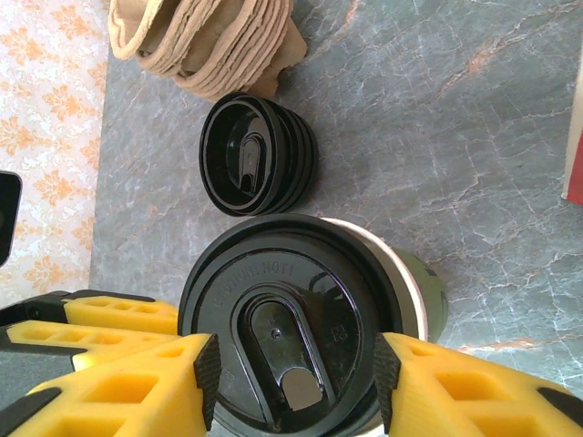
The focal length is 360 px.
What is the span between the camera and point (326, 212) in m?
0.279

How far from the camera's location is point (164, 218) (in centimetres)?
42.4

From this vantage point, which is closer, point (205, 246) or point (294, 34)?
point (294, 34)

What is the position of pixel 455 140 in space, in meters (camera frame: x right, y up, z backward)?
(0.101, 0.047, -0.223)

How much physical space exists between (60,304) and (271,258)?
99mm

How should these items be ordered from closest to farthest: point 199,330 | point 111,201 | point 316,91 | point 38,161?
1. point 199,330
2. point 316,91
3. point 111,201
4. point 38,161

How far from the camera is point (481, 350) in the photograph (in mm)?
204

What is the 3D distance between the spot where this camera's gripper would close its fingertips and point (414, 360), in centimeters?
3.2

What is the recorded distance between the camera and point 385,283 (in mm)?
125

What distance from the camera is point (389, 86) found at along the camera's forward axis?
25.4 centimetres

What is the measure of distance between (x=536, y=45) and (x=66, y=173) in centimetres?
65.5

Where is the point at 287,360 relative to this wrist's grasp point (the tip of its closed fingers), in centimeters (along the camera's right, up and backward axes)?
(-0.3, -1.8, -3.6)

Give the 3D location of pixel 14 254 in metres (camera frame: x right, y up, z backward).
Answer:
(-0.429, -0.059, -0.538)

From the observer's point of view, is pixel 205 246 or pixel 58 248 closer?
pixel 205 246

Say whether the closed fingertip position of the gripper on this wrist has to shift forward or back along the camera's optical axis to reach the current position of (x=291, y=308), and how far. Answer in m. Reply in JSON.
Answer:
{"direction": "forward", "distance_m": 0.034}

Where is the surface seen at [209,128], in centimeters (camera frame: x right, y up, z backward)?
(-6.7, 6.8, -27.8)

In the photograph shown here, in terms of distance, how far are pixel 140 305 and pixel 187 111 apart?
0.973 feet

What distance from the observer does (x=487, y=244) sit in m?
0.206

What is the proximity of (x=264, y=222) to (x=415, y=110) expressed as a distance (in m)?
0.153

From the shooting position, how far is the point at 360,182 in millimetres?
262

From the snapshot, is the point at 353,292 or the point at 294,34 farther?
the point at 294,34

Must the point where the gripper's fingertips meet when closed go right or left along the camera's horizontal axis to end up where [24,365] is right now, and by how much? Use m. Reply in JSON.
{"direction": "left", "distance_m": 0.085}

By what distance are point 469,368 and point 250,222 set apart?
0.323 ft

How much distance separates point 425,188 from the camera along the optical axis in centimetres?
23.2

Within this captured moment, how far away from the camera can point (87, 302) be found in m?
0.163

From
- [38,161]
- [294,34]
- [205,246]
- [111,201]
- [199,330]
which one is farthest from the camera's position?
[38,161]

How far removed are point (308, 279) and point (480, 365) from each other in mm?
67
